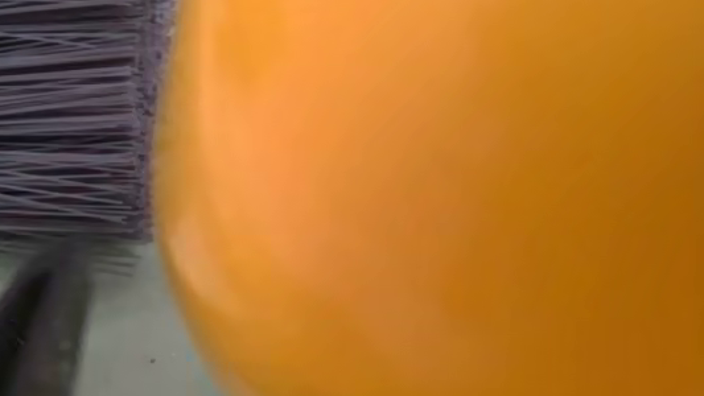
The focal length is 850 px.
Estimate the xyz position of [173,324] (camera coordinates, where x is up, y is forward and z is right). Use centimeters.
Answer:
(-2.1, 13.9, -3.0)

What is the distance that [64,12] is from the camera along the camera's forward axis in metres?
0.123

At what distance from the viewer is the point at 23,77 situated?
12.0 centimetres

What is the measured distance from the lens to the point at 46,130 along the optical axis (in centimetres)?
12.0

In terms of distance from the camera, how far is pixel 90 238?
0.426 ft

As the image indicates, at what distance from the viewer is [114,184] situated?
4.90 inches

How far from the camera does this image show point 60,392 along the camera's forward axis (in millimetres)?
93

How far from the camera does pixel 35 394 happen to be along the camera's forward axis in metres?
0.085

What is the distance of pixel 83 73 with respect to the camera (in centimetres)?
12.2

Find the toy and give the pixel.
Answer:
(562, 207)

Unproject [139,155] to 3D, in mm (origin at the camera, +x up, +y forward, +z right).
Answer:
(6, 128, -32)
